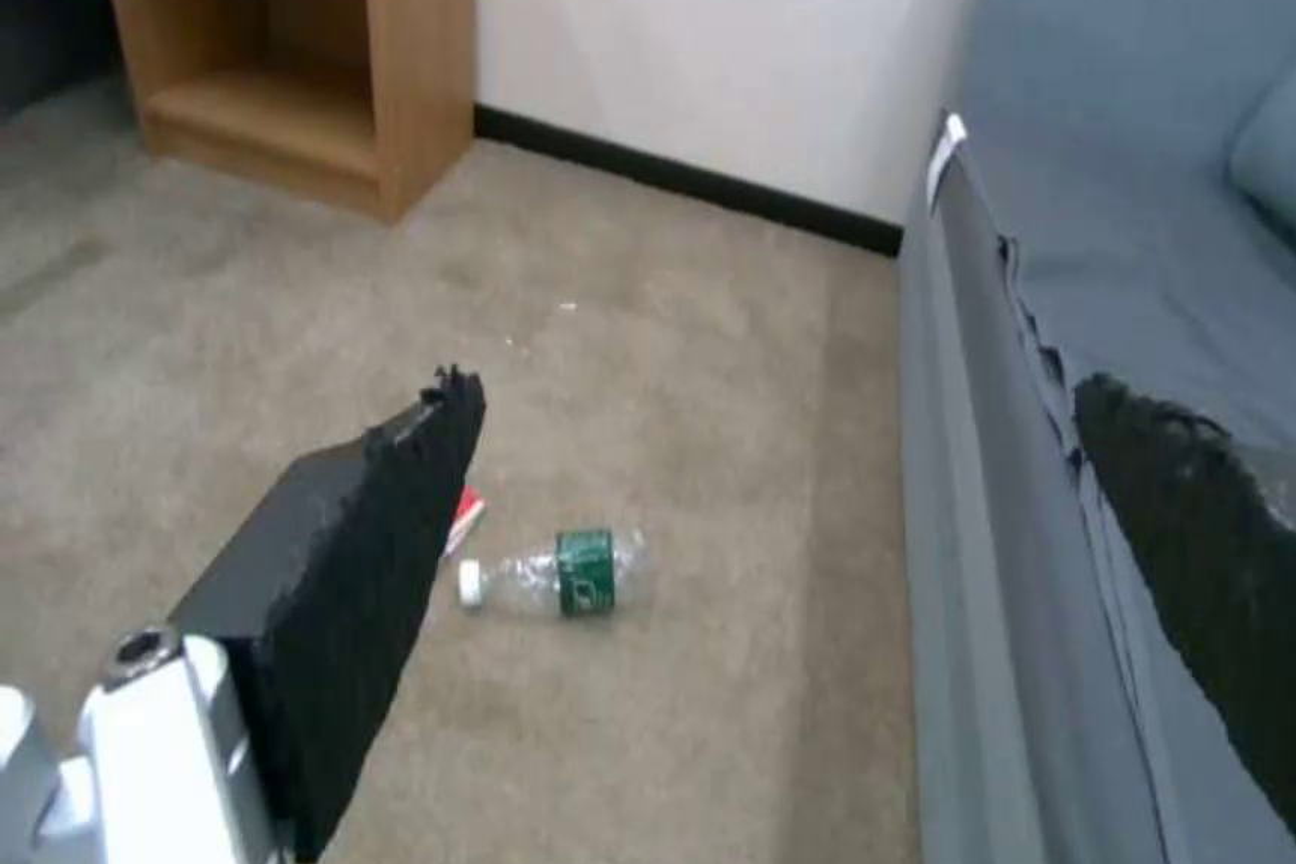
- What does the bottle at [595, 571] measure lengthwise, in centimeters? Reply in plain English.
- In real life, the bottle at [595, 571] is about 19.6 centimeters long.
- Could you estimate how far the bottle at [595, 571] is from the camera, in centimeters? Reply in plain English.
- The depth of the bottle at [595, 571] is 70.9 centimeters.
